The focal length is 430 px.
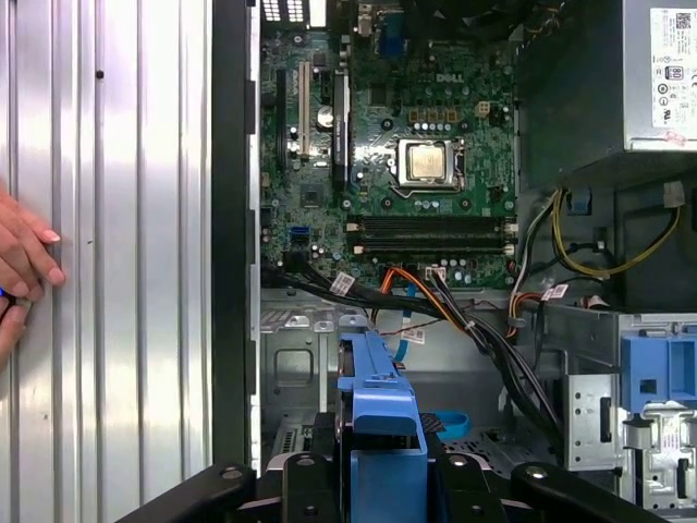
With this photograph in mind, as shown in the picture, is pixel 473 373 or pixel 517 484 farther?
pixel 473 373

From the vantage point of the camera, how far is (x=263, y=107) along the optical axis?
1.323 feet

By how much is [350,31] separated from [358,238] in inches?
7.65

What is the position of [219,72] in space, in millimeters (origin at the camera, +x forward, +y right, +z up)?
(247, -73, 113)

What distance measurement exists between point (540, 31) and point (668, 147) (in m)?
0.17

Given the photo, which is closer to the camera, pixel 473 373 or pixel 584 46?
pixel 584 46

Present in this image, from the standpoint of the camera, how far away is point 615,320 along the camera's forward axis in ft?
0.91

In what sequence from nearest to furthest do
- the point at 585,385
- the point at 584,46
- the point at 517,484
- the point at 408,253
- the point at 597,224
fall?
the point at 517,484
the point at 585,385
the point at 584,46
the point at 408,253
the point at 597,224

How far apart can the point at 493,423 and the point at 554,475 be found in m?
0.35

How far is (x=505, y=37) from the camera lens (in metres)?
0.37

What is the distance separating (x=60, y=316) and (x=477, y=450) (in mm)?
417

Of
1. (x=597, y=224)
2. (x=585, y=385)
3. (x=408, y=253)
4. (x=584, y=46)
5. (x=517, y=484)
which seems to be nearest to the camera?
(x=517, y=484)

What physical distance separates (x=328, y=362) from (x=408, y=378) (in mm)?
82

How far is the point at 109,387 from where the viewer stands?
1.353 ft

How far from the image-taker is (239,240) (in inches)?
9.73

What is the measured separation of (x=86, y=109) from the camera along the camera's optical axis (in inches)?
16.34

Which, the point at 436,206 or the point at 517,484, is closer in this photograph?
the point at 517,484

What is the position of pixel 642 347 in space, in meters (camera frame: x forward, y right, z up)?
(0.264, 0.182, -0.049)

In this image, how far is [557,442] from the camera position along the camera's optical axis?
0.29m

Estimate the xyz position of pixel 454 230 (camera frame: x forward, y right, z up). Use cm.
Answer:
(41.0, 10.2, 3.6)

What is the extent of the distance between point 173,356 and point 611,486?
372 mm

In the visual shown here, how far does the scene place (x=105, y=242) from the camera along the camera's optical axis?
1.360ft

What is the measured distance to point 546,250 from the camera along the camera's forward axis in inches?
16.87
